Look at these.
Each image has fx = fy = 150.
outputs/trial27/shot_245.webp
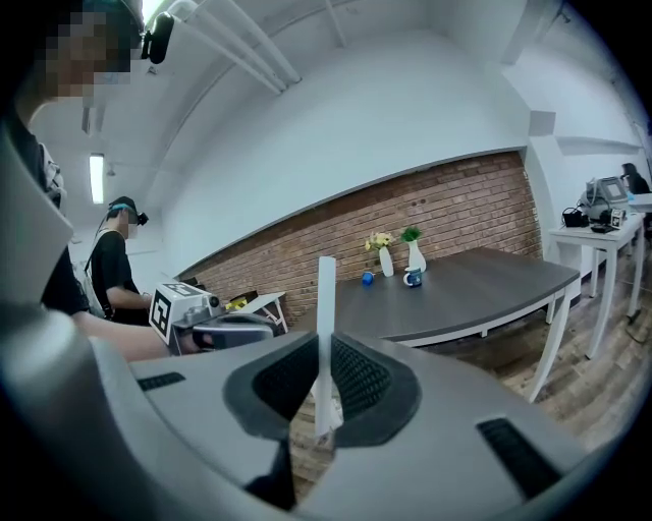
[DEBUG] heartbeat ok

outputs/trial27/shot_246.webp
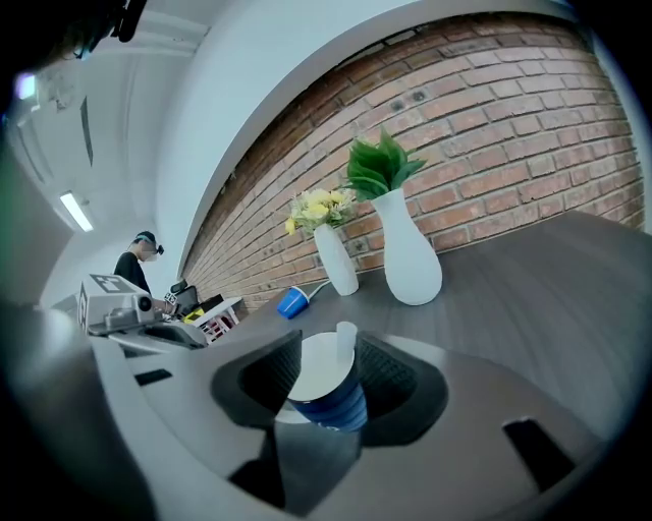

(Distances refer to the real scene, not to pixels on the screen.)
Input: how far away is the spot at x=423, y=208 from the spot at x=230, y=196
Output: Measured point to point, the spot at x=230, y=196 and the spot at x=423, y=208 are 95.6 cm apart.
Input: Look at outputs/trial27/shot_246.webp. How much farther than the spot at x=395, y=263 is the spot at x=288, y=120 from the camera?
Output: The depth of the spot at x=288, y=120 exceeds that of the spot at x=395, y=263 by 21.0 cm.
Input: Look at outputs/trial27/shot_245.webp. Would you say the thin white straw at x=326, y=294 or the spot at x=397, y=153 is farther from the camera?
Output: Comparing the spot at x=397, y=153 and the thin white straw at x=326, y=294, the more distant object is the spot at x=397, y=153.
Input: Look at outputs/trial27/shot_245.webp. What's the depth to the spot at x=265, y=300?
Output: The depth of the spot at x=265, y=300 is 140.2 cm.
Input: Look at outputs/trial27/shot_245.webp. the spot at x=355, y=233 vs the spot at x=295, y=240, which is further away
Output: Of the spot at x=355, y=233 and the spot at x=295, y=240, the camera is farther from the spot at x=295, y=240.
